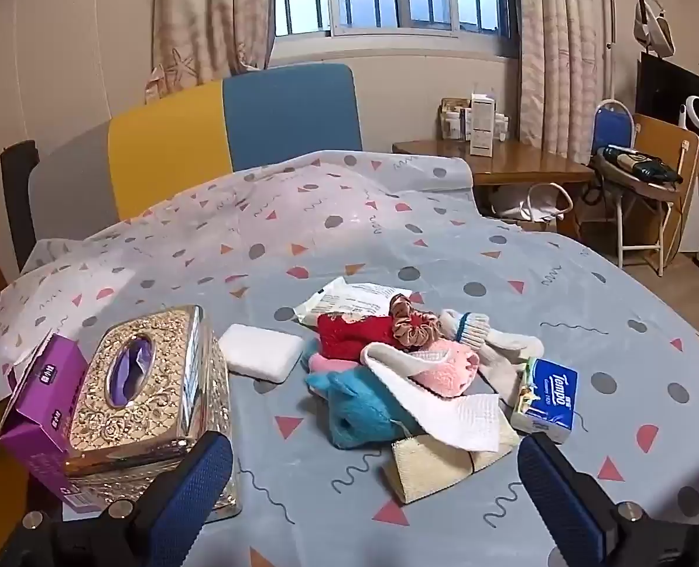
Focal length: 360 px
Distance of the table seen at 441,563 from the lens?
The depth is 7.1 inches.
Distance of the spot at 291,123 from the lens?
The depth is 37.6 inches.
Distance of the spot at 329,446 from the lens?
The depth is 11.1 inches.
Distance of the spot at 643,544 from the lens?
The depth is 1.6 inches.
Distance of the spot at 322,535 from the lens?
The depth is 8.3 inches.
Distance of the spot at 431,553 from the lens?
The depth is 7.4 inches.
